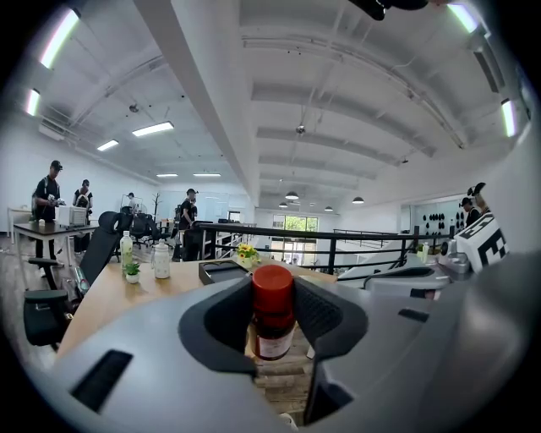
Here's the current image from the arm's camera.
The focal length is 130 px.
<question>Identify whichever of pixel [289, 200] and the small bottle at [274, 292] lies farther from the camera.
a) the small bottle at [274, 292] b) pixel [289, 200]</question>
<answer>b) pixel [289, 200]</answer>
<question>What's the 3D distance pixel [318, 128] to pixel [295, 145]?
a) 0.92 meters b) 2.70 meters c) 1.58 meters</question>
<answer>a) 0.92 meters</answer>
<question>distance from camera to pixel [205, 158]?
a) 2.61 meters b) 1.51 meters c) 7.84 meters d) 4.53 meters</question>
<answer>d) 4.53 meters</answer>
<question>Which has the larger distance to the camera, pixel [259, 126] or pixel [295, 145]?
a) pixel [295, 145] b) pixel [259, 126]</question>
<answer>a) pixel [295, 145]</answer>
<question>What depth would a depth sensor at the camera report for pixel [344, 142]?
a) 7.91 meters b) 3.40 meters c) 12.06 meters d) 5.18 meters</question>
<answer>b) 3.40 meters</answer>
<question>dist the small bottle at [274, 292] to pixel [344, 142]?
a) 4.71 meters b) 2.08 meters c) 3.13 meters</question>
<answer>a) 4.71 meters</answer>
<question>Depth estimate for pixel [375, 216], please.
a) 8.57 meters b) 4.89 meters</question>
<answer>b) 4.89 meters</answer>
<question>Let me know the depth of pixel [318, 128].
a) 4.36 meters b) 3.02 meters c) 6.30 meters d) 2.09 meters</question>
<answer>b) 3.02 meters</answer>
